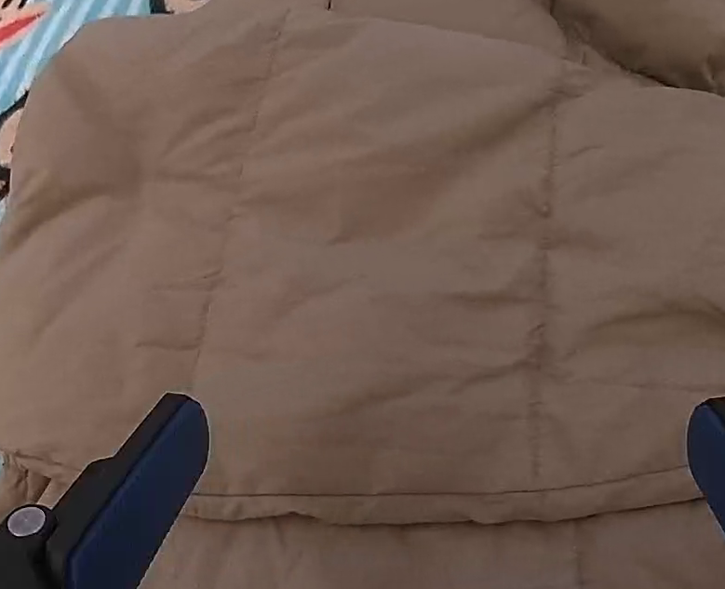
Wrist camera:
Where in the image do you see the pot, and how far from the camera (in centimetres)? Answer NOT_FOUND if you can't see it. NOT_FOUND
What is the depth value of the spot at x=288, y=353, in centimetres? Depth: 16.1 cm.
